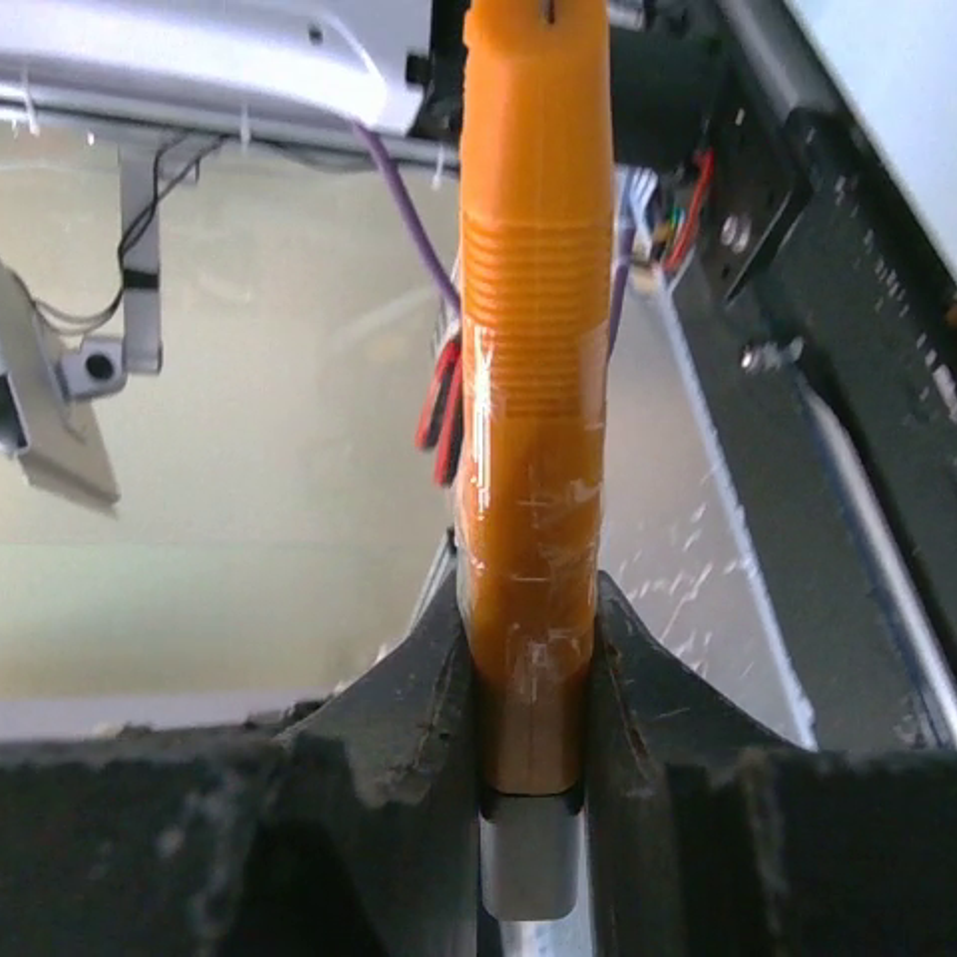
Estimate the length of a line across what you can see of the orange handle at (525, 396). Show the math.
Physical size ≈ 1.5 cm
Edges: (466, 396), (604, 398)
Size in the image = √((604 − 466)² + (398 − 396)²) = 138 px
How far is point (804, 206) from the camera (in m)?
0.345
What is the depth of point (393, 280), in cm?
133.7
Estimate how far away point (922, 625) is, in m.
0.278
